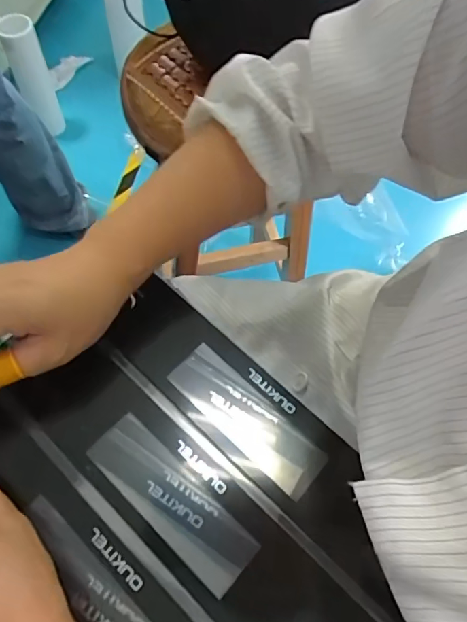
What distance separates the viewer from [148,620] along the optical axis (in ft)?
0.85

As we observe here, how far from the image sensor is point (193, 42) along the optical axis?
1.763 feet

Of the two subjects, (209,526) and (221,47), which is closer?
(209,526)

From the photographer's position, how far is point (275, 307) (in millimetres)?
490

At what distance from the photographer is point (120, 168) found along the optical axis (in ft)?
5.07

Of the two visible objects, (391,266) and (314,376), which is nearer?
(314,376)

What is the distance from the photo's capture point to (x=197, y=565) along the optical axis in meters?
0.27

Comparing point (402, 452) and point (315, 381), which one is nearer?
point (402, 452)

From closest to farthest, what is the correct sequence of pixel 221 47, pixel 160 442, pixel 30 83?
pixel 160 442 < pixel 221 47 < pixel 30 83

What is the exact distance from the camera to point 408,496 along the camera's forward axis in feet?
0.74

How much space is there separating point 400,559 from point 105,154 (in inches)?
60.47

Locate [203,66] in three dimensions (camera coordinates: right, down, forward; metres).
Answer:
(-0.037, -0.297, 0.559)

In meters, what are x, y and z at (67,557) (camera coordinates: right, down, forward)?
(-0.097, 0.145, 0.269)

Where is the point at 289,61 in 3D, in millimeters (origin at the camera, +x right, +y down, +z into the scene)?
(39, -172, 319)

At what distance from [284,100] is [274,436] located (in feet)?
0.73

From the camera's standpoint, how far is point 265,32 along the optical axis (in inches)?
19.77

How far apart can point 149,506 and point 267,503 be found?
74 mm

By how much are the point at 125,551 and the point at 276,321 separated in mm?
267

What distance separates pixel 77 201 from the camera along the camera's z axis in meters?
1.18

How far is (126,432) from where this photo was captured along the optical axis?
12.05 inches

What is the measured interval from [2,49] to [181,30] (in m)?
0.93

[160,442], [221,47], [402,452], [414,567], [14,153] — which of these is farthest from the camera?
[14,153]

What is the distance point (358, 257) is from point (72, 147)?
1.02m
